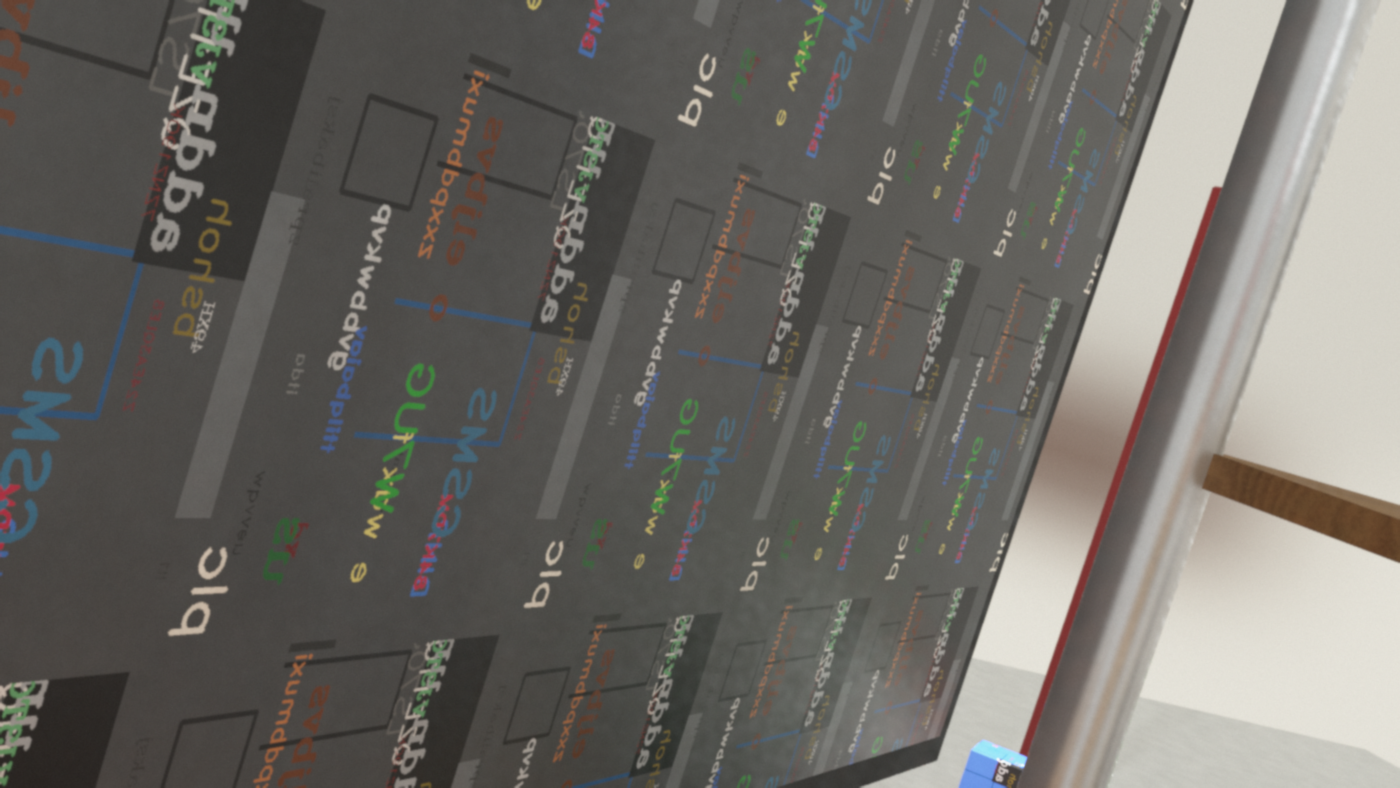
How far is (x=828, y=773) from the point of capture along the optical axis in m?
0.60

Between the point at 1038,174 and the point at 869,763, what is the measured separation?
8.08 inches

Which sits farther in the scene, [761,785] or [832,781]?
[832,781]

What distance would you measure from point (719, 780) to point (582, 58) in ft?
0.80

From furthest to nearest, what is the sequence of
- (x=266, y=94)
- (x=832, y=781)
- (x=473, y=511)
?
(x=832, y=781) > (x=473, y=511) > (x=266, y=94)

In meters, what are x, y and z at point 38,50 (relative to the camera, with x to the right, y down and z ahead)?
(-0.085, -0.044, 0.238)

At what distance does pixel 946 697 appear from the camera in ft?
2.24

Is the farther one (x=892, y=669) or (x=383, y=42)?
(x=892, y=669)

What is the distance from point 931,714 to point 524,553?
0.32 metres

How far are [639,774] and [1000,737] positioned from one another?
4.57m

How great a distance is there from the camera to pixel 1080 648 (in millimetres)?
422

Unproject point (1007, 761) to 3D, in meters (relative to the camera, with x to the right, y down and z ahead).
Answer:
(0.147, 0.176, 0.890)

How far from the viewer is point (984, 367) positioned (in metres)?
0.60

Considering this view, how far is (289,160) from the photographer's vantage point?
0.935ft

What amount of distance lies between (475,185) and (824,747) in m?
0.30

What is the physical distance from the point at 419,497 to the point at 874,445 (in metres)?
0.22

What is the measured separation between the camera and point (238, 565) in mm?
305

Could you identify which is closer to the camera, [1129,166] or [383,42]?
[383,42]

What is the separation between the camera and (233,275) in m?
0.28

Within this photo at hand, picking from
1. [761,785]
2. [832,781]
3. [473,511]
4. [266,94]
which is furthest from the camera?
[832,781]

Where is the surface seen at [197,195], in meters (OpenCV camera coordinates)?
(-0.073, -0.029, 0.270)

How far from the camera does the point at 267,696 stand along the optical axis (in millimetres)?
323

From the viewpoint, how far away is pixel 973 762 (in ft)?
2.93
